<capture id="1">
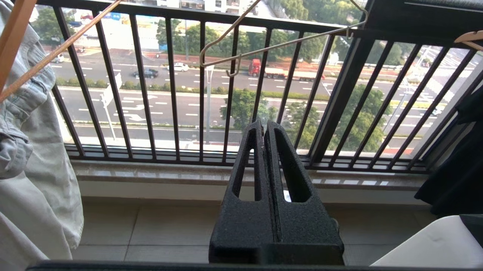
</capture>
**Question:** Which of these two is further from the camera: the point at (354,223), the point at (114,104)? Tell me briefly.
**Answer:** I'd go with the point at (354,223).

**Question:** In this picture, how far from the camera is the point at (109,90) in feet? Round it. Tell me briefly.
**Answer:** It's 4 feet away.

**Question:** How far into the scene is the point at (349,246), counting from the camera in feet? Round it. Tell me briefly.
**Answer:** About 5 feet.

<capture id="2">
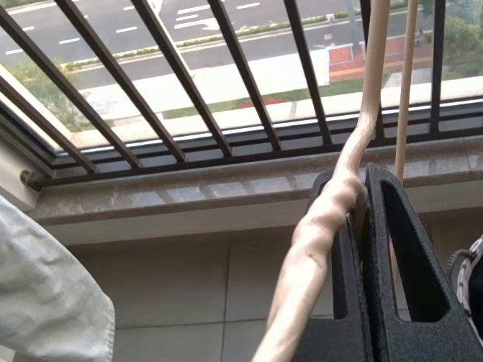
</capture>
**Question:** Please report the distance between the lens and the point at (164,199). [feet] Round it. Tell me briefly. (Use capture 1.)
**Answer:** It's about 5 feet away.

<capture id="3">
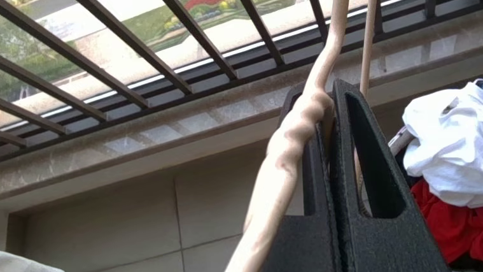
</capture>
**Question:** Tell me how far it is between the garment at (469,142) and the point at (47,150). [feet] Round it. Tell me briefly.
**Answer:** roughly 4 feet

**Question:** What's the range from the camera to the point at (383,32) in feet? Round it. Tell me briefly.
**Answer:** Approximately 3 feet.

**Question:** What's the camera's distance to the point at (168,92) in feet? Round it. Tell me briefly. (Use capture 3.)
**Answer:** About 4 feet from the camera.

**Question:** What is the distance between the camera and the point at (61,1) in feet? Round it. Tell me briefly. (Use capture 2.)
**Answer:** 3 feet.

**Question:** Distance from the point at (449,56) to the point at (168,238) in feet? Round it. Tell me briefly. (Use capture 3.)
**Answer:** Around 3 feet, point to point.

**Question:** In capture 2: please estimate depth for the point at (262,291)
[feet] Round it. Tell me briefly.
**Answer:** Approximately 5 feet.

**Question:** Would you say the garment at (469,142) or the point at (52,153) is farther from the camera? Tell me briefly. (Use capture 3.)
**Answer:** The point at (52,153).

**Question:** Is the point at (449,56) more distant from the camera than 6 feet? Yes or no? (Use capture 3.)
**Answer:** no

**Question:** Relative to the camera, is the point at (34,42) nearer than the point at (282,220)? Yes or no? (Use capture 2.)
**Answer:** yes

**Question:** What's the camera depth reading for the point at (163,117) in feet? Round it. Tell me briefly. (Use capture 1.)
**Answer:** Roughly 4 feet.

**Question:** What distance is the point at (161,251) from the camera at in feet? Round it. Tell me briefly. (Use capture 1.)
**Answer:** 5 feet.

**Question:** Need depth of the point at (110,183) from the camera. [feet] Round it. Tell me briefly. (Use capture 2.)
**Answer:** 5 feet or so.

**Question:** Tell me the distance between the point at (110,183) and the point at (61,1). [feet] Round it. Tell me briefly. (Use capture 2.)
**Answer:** About 2 feet apart.

